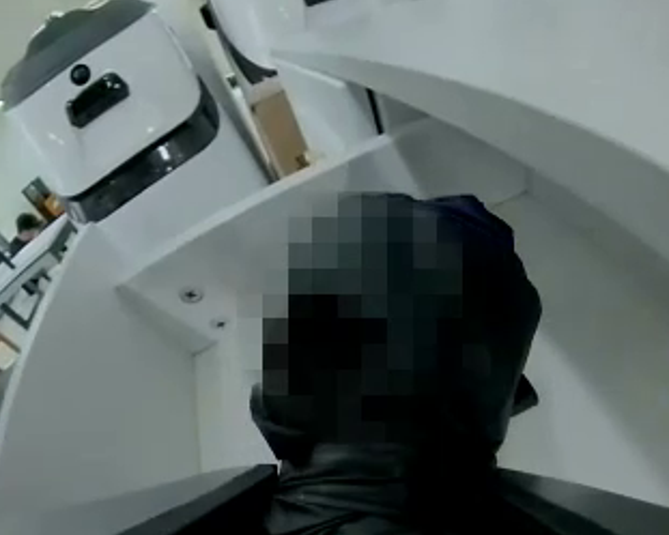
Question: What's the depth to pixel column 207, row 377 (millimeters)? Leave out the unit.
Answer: 225

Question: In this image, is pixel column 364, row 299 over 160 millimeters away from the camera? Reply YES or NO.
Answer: NO

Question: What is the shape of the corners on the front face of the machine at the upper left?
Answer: The corners of the machine's front face are rounded.

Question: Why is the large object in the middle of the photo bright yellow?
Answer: The large object in the middle is not bright yellow; it is very dark, mostly black.

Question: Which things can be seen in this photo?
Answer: The photo shows a dark, partly pixelated object, pale surrounding panels with screws, and a white machine with a dark band.

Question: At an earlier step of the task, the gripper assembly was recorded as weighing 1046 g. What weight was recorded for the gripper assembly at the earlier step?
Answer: The recorded weight of the gripper assembly was 1046 g.

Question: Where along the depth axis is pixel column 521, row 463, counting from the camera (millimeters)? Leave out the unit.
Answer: 119

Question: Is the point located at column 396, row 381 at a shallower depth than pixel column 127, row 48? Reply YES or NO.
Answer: YES

